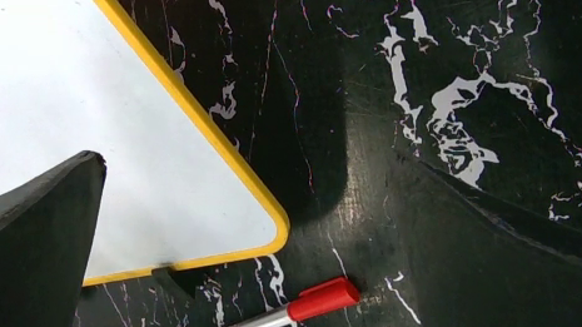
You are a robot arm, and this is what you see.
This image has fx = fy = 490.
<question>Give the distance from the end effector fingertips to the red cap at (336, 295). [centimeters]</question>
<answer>I'd put it at 15.1 centimeters.</answer>
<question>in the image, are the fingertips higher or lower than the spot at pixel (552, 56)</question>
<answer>The fingertips are lower in the image.</answer>
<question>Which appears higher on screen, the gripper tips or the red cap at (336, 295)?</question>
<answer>In the frame, the gripper tips appear higher than the red cap at (336, 295).</answer>
